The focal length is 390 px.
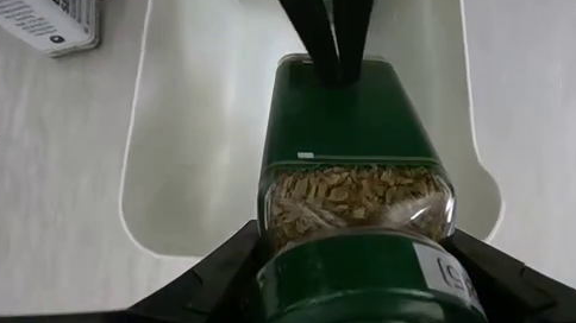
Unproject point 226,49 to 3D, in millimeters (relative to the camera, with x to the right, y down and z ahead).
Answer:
(-40, -74, 258)

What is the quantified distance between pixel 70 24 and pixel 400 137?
251 mm

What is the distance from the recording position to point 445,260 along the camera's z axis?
64mm

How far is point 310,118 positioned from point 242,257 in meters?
0.036

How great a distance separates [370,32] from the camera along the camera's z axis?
0.237 m

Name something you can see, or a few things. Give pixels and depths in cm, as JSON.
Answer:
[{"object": "green-lidded spice jar", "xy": [356, 211], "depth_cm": 7.2}]

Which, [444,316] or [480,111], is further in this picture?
[480,111]

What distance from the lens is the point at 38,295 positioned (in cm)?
24.1

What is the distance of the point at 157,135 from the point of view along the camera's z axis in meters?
0.252

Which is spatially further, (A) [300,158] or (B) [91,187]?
(B) [91,187]

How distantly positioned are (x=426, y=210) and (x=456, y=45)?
0.600ft

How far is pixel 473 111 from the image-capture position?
0.687ft

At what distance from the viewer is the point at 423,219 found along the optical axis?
2.87 inches

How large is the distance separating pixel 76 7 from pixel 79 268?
0.550 ft

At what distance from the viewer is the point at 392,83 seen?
0.352 ft

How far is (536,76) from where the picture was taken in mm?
206

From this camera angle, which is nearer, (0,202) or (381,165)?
(381,165)

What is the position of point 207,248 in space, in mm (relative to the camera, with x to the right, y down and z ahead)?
(-46, 50, 223)
